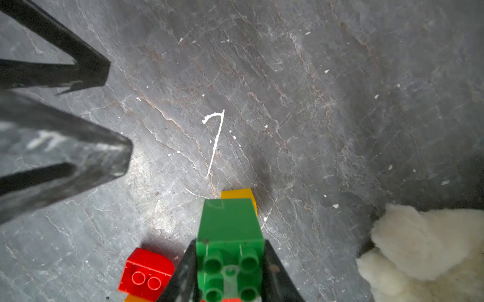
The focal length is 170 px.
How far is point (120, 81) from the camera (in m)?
0.165
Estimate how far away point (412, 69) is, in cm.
16.9
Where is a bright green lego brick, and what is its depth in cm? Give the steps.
Location: (229, 238)
Edge pixels: (196, 250), (263, 250)
Size in pixels = 263 − 196 = 67 px
Physical size ≈ 3.1 cm
Depth = focal length × physical size / size in pixels = 170 × 3.1 / 67 = 7.9 cm
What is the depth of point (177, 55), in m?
0.163
